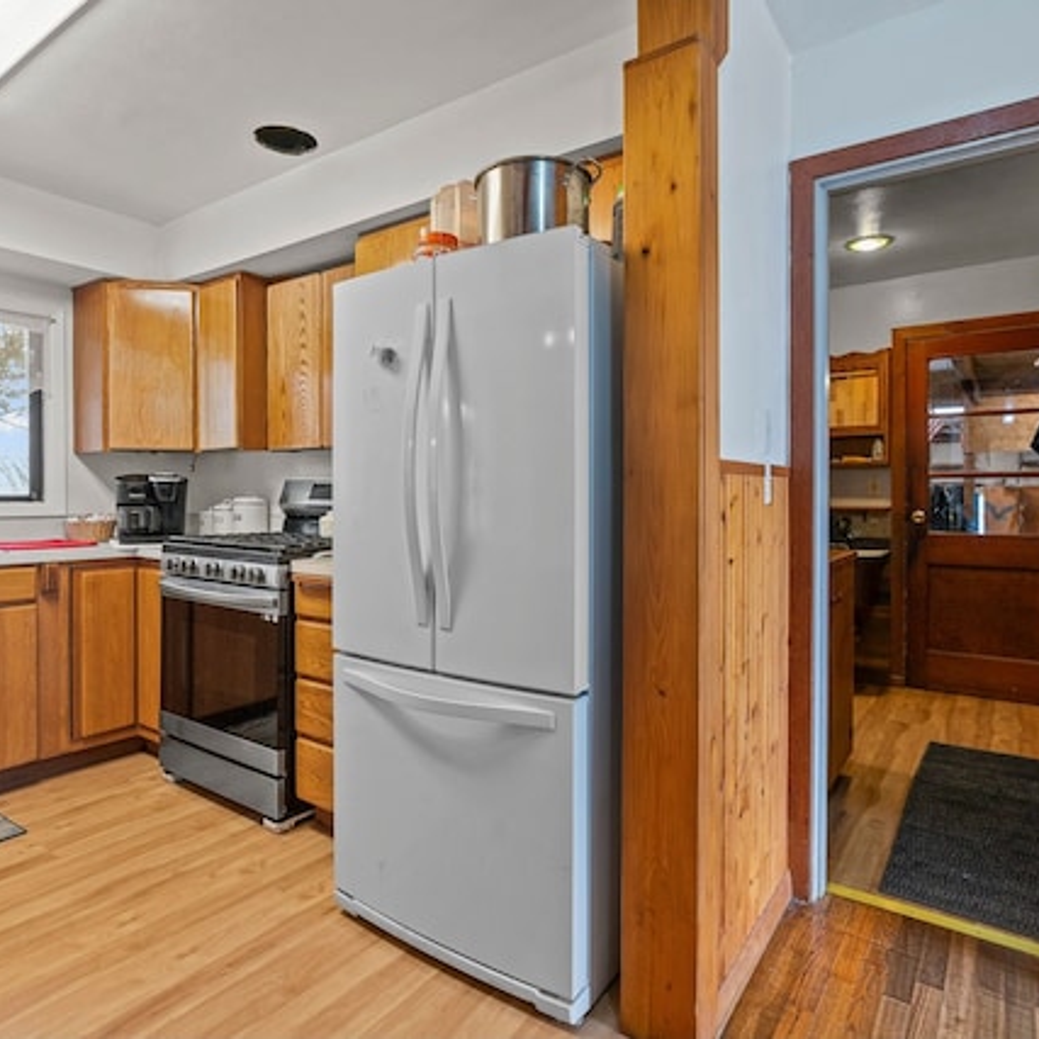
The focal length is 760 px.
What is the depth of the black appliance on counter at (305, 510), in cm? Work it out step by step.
Endpoints: (305, 478), (305, 536)
Real size: about 26.5 cm
Size in pixels = 536 - 478 = 58 px
Distance from the camera = focal length * real size / size in pixels = 760 * 26.5 / 58 = 347.2 cm
